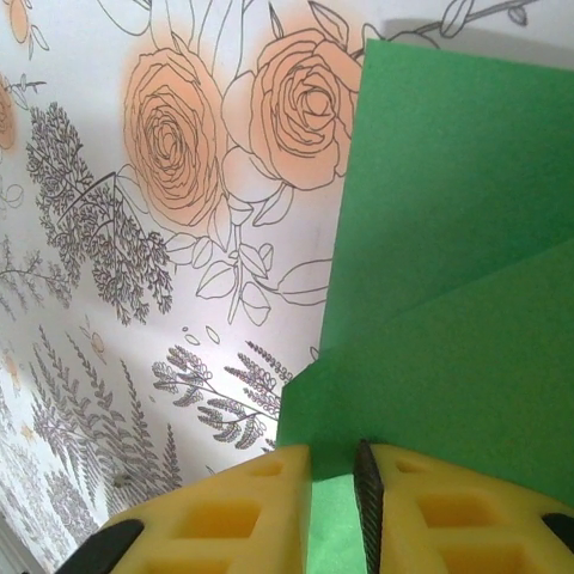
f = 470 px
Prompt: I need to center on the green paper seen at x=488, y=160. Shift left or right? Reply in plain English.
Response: To reach the green paper seen at x=488, y=160, the hand has to go right.

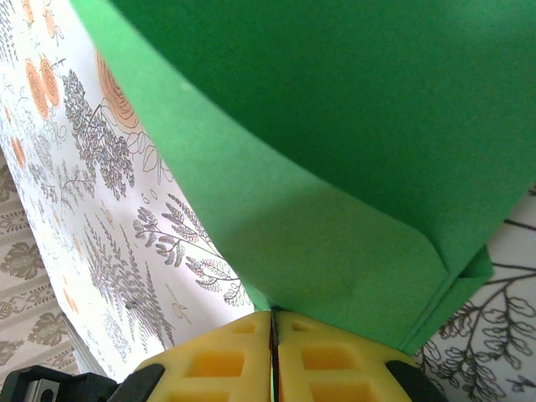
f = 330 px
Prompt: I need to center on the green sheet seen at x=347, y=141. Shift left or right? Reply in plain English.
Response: To reach the green sheet, the hand has to go right.

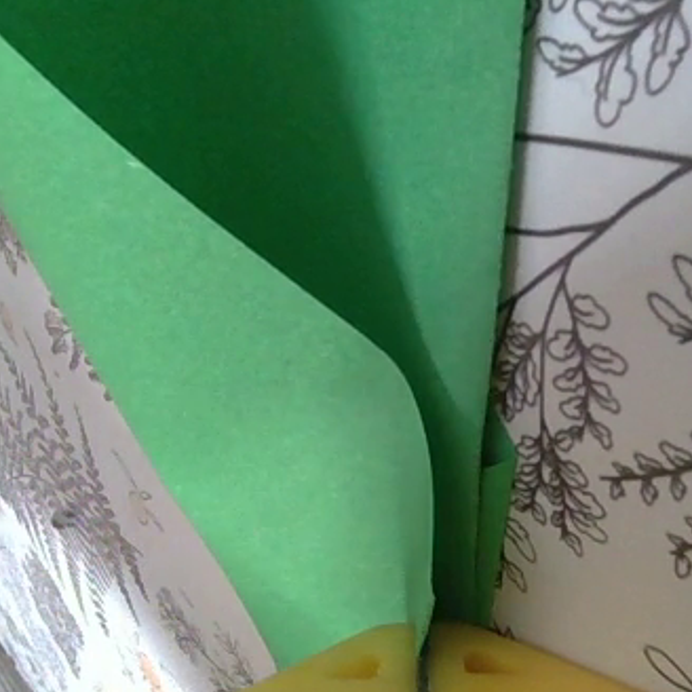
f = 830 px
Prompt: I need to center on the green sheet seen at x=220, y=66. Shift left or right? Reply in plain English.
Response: To reach the green sheet seen at x=220, y=66, the hand has to go left.

